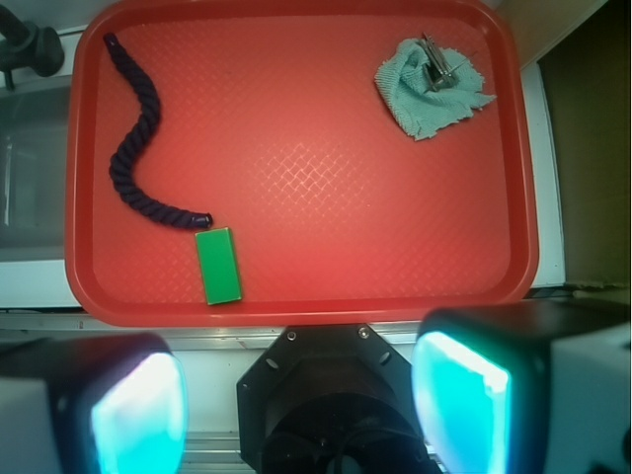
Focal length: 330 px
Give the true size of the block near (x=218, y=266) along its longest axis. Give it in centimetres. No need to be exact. ~6 cm
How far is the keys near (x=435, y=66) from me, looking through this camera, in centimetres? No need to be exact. ~28 cm
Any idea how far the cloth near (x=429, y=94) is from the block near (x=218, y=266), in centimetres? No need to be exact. ~24 cm
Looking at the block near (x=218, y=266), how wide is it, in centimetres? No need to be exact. ~3 cm
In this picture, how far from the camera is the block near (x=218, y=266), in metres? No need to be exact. ~0.27 m
